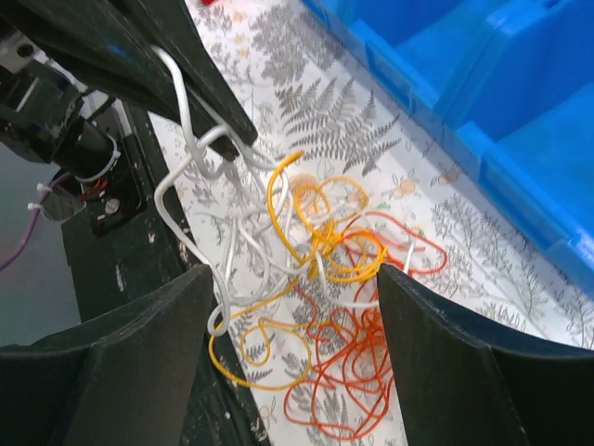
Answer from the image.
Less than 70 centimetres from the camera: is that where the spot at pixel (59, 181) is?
Yes.
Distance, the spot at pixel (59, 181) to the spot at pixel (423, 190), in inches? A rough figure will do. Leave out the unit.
18
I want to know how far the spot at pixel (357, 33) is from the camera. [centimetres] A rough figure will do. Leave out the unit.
33
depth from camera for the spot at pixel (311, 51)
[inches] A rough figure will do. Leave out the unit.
16
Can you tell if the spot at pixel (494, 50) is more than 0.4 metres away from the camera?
No.
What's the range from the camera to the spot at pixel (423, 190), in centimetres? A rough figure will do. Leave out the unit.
31
